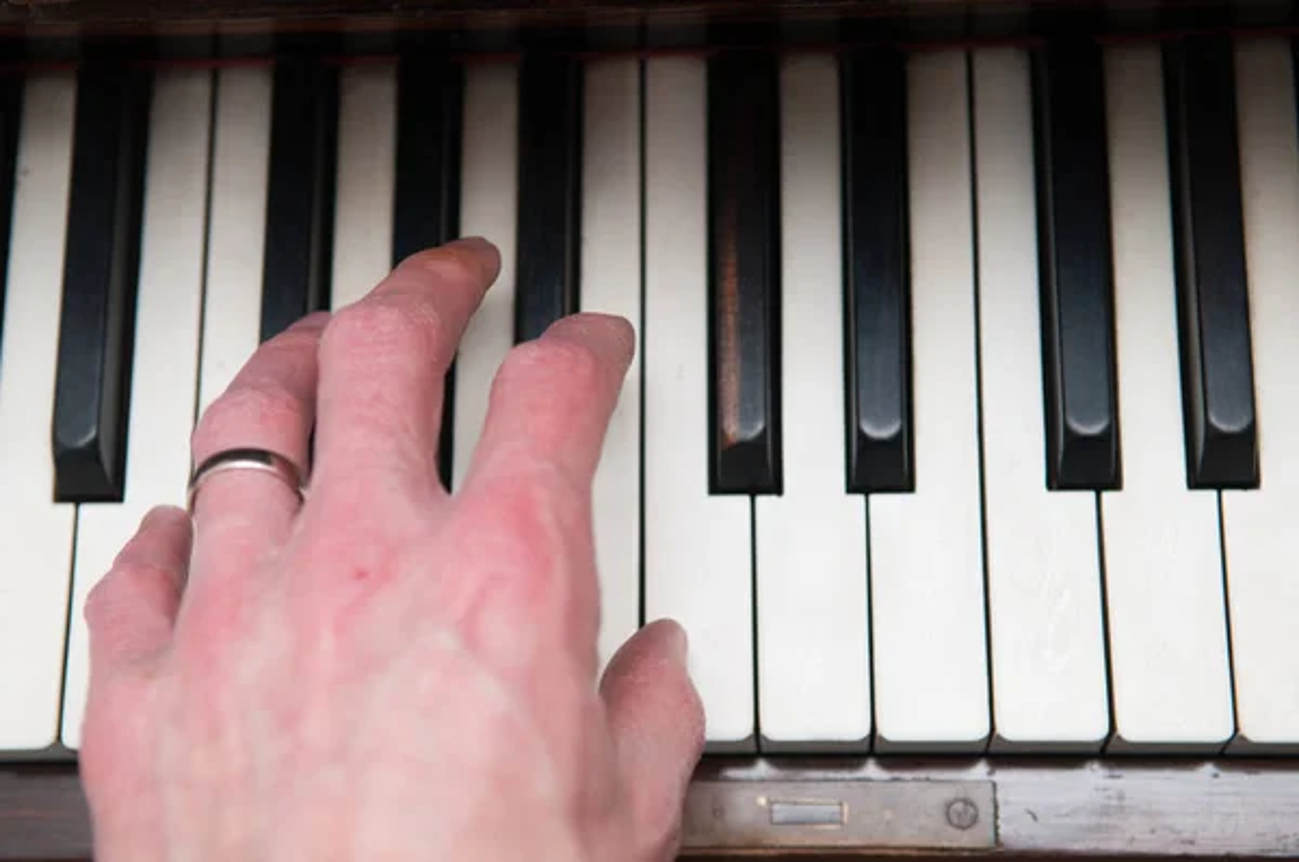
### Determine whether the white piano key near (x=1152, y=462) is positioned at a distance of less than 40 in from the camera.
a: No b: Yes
b

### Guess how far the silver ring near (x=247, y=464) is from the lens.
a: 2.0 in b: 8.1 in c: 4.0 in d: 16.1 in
d

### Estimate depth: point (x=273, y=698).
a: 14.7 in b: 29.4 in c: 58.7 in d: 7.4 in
a

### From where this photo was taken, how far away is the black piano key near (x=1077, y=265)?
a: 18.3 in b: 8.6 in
a

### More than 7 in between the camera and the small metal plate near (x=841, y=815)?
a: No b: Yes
b

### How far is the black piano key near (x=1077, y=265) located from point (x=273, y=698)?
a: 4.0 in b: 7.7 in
b

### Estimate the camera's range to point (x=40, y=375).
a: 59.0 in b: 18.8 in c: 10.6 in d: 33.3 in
b

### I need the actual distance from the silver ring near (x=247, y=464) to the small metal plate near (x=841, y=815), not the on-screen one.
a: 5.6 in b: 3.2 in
a

